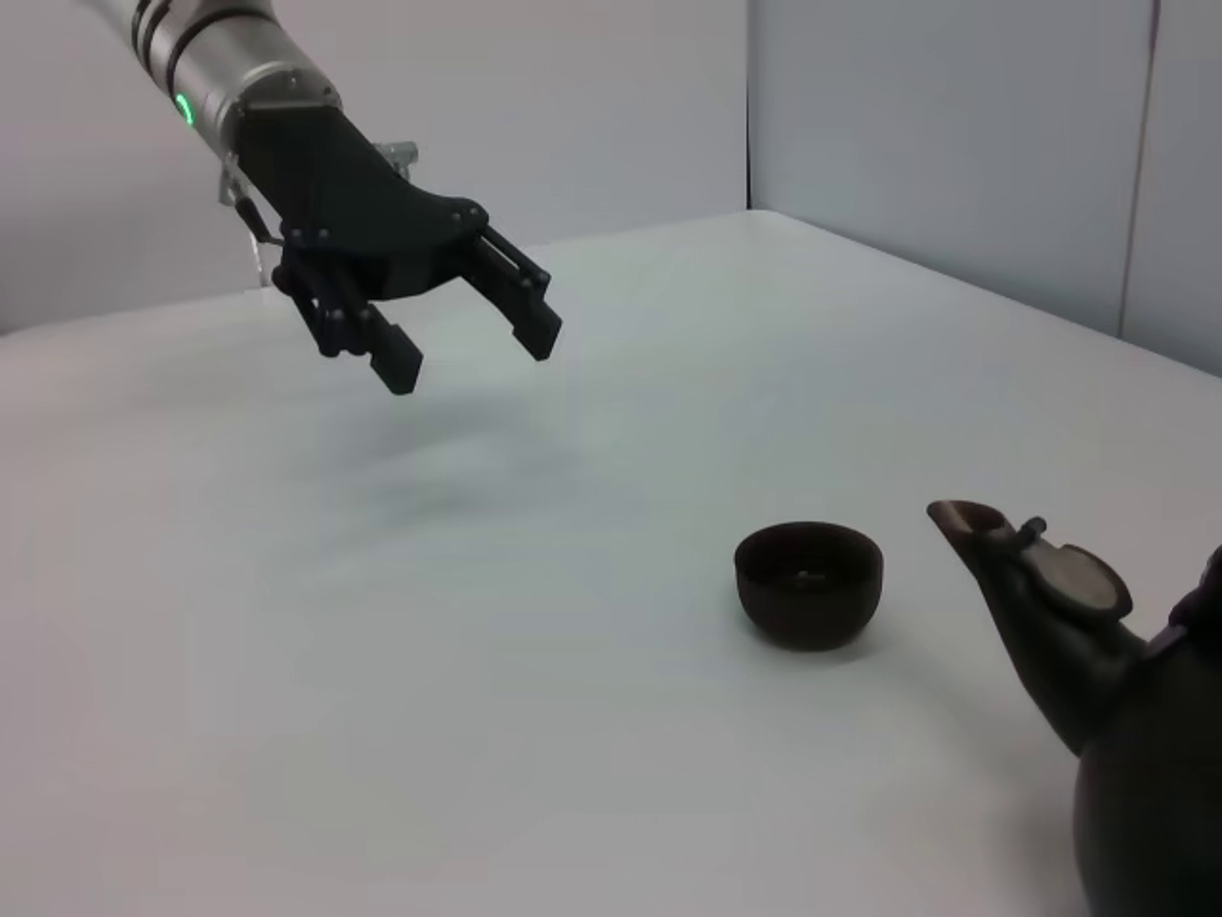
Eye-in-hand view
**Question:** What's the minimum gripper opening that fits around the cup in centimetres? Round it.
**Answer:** 5

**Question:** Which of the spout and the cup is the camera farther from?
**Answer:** cup

